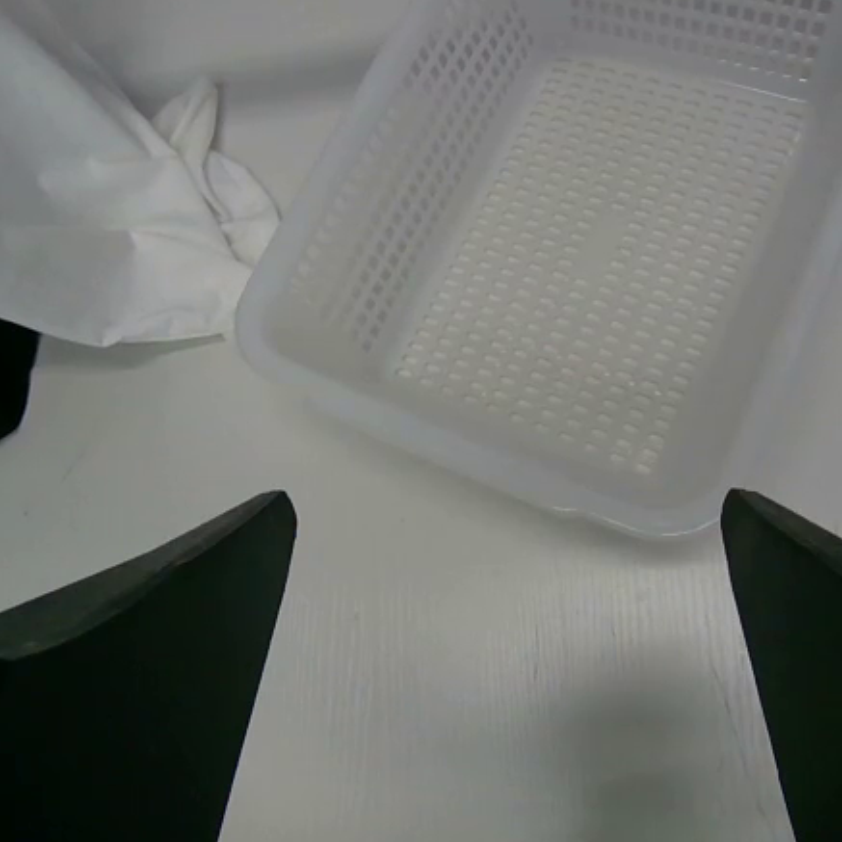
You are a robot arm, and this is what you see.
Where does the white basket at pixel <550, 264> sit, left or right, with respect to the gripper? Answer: right
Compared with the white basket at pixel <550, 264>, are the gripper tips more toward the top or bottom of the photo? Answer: bottom
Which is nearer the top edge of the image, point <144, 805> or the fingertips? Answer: the fingertips
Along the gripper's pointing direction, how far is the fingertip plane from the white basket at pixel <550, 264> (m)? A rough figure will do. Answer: 0.30 metres
